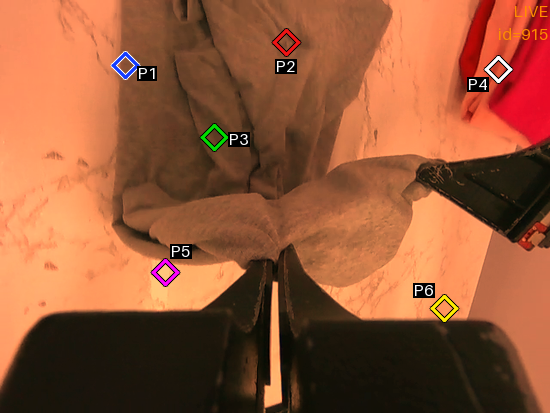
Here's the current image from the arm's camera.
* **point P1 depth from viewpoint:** 27 cm
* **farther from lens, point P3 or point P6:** Point P6
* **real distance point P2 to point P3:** 12 cm
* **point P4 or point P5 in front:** Point P5
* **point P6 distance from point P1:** 67 cm
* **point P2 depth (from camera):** 32 cm
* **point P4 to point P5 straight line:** 50 cm
